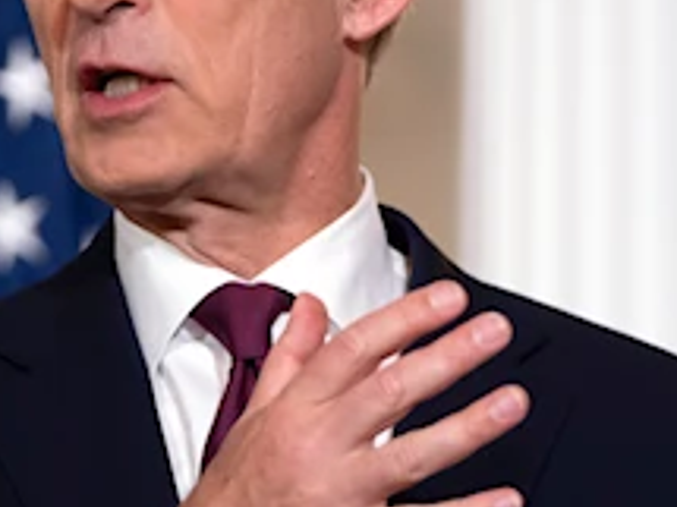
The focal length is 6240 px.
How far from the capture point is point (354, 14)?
240 inches

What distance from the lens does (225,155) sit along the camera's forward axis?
5.67 meters

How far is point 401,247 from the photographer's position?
19.8 ft

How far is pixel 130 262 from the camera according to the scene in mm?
5810

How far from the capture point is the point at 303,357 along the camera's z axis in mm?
4586

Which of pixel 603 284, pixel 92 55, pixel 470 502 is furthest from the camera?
pixel 603 284

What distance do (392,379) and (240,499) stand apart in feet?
0.48

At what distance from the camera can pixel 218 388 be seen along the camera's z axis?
556cm

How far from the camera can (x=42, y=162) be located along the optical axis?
8.24m

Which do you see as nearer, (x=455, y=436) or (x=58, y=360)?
(x=455, y=436)

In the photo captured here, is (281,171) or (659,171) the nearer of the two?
(281,171)

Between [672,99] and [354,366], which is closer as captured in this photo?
[354,366]

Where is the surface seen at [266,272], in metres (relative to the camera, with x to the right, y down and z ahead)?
(-0.07, 0.02, 5.82)

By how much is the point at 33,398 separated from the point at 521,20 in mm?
2949

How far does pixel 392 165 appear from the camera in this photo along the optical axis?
921 cm

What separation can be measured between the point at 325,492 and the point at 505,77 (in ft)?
13.2

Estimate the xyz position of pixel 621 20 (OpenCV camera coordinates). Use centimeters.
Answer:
(38, -31, 830)

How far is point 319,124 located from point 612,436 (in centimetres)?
57

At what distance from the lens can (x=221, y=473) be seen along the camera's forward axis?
4.46 meters

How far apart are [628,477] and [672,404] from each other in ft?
0.56

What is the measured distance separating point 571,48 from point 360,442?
13.0 ft

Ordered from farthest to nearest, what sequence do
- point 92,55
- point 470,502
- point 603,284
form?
point 603,284, point 92,55, point 470,502

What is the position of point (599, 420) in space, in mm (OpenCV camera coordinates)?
(233, 149, 5565)
